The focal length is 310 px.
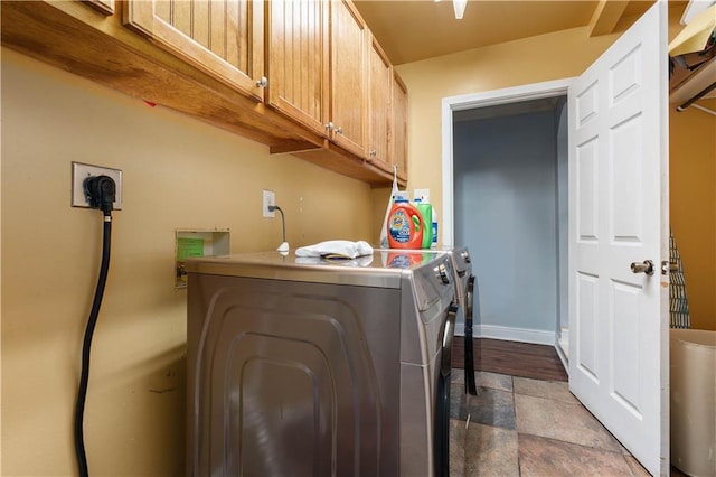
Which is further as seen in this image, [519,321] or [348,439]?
[519,321]

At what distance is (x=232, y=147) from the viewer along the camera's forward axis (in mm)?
1202

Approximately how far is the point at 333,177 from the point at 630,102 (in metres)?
1.57

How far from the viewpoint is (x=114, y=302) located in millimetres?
827

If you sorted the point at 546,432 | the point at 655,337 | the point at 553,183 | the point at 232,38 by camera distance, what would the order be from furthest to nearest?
the point at 553,183 > the point at 546,432 > the point at 655,337 > the point at 232,38

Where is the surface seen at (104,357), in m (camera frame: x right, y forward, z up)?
(-0.66, 0.80, -0.31)

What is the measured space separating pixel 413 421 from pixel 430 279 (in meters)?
0.32

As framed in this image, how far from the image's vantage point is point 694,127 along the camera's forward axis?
195 cm

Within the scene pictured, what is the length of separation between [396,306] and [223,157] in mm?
891

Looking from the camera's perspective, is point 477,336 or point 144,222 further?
point 477,336

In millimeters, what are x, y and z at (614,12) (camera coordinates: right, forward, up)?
(1505, 1815, 1322)

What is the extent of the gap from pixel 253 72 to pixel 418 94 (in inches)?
73.8

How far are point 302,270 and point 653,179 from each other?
1573 millimetres

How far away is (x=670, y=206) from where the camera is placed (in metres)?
2.01

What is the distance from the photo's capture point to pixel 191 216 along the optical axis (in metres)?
1.04

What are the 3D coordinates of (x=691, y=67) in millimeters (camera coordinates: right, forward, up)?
(1765, 1637, 902)

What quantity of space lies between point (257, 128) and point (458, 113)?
250 cm

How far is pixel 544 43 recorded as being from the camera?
7.04 feet

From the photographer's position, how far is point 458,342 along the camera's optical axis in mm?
1221

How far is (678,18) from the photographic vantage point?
192 cm

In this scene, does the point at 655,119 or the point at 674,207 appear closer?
the point at 655,119

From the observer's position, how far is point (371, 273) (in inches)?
27.2

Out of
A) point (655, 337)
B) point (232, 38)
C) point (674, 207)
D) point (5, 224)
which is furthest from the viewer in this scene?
point (674, 207)
